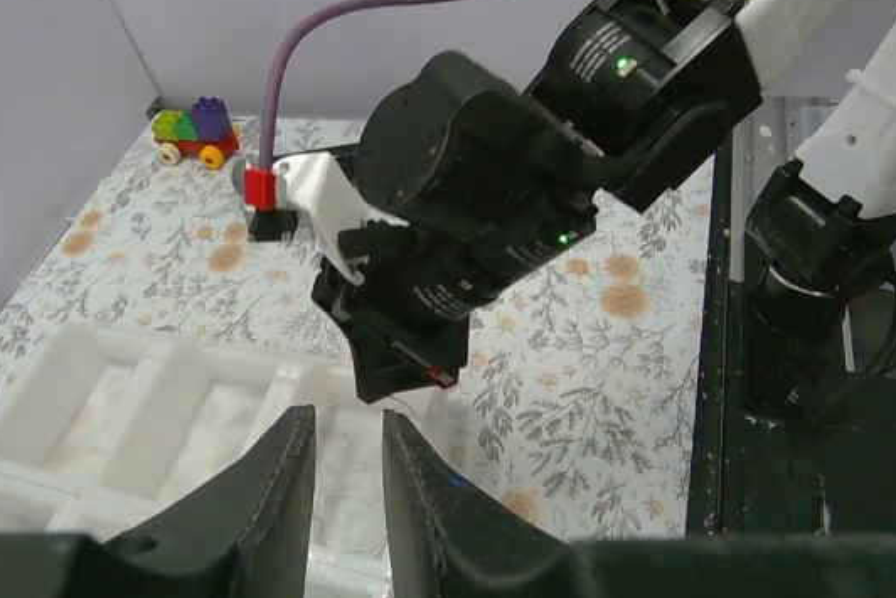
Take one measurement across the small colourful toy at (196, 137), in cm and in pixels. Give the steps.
Physical size ≈ 6.7 cm
Edge pixels: (187, 111), (206, 165)
Size in pixels = √((206 - 187)² + (165 - 111)²) = 57 px
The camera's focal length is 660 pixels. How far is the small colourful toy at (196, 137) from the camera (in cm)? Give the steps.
Depth = focal length × physical size / size in pixels = 660 × 6.7 / 57 = 77.6 cm
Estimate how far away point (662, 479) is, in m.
0.484
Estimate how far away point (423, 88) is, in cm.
27.0
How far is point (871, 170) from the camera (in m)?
0.393
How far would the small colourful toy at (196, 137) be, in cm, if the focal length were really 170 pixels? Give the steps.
Depth = focal length × physical size / size in pixels = 170 × 6.7 / 57 = 20.0 cm
